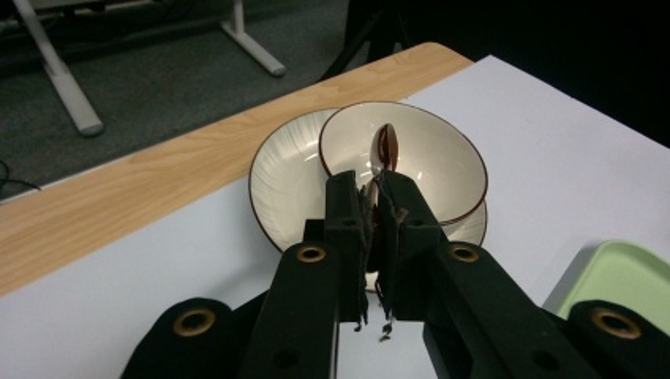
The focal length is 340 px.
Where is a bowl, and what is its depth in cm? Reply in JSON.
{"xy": [440, 161], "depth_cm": 25.5}
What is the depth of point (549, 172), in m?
0.347
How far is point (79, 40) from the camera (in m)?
1.497
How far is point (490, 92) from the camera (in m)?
0.433
